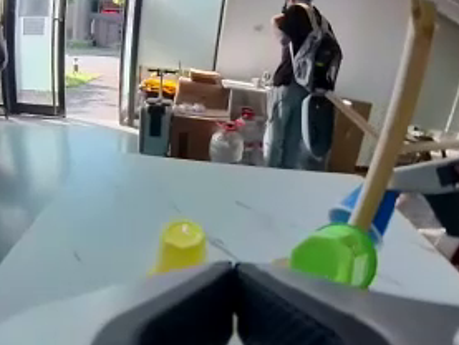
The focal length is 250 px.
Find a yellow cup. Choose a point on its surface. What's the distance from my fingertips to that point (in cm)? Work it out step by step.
Where the fingertips would meet: at (247, 254), depth ≈ 11.0 cm
Yellow cup: at (181, 242), depth ≈ 24.9 cm
Ahead = object depth − fingertip depth = 24.9 − 11.0 = 13.9 cm
Right of the fingertips ≈ -5.9 cm
Down from the fingertips ≈ 5.6 cm
Total distance = √(ahead² + right² + down²) = √(13.9² + (-5.9)² + 5.6²) = 16.1 cm
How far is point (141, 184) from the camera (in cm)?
47.3
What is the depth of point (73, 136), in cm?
238.0
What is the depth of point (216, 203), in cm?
45.8
